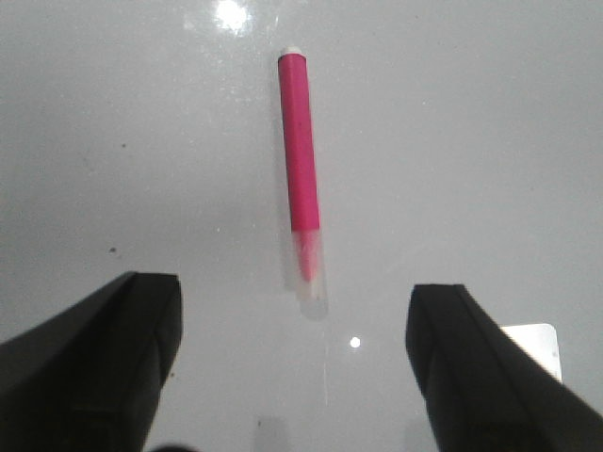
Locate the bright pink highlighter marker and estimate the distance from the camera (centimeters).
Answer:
(301, 156), 24.3 centimeters

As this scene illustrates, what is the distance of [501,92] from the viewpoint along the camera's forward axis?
0.861ft

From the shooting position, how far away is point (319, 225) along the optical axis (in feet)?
0.831

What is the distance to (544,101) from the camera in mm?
262

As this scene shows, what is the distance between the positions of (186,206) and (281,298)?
72 millimetres

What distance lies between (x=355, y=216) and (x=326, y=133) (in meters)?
0.049

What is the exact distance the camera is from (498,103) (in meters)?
0.262

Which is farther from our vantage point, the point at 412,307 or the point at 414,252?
the point at 414,252

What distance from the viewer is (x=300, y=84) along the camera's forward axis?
24.7cm

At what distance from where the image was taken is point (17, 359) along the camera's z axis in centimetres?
7.3

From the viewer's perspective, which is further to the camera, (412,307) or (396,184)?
(396,184)

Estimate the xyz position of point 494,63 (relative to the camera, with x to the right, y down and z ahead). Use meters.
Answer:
(0.109, -0.080, 0.264)

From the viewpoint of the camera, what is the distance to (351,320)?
0.816 feet

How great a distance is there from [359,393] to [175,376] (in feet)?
0.318

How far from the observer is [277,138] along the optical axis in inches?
10.19

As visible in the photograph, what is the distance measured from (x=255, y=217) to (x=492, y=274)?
13.2 centimetres

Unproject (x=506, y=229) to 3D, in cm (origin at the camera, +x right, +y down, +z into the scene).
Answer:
(11.2, 1.3, 25.4)
